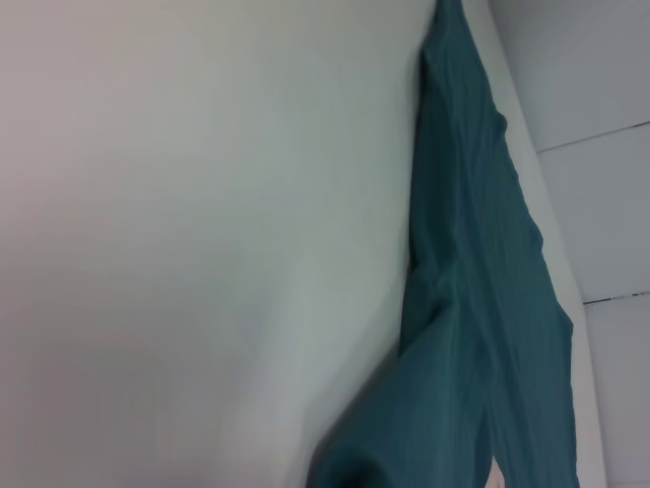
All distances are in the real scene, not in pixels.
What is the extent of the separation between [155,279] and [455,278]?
0.23 metres

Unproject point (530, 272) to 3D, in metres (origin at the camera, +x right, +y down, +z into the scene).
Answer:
(0.244, 0.028, 0.716)

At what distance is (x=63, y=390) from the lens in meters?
0.13

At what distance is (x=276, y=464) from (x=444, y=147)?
0.26 m

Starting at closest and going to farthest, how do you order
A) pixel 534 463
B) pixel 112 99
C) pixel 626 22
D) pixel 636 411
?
pixel 112 99 < pixel 534 463 < pixel 626 22 < pixel 636 411

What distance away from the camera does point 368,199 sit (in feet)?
1.01

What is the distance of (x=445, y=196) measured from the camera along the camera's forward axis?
375 millimetres

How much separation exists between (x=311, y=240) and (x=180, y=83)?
0.08 metres

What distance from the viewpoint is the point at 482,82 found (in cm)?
68.4

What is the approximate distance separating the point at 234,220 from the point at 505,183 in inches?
21.47

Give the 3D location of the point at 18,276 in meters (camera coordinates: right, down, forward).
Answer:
(-0.060, 0.006, 0.125)

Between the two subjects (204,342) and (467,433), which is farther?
(467,433)

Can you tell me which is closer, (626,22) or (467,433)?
(467,433)

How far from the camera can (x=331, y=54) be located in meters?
0.30

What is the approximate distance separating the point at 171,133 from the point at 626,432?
3.605ft

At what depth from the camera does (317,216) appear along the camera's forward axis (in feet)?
0.83

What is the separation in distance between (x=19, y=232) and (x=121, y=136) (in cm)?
4.2

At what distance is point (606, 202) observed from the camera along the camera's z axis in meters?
1.11

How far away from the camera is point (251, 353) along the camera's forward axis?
190 mm

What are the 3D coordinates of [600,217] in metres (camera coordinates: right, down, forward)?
(0.510, -0.057, 1.129)

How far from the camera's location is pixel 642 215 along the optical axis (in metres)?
1.11

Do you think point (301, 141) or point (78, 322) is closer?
point (78, 322)

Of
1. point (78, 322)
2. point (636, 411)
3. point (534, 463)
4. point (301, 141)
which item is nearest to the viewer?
point (78, 322)
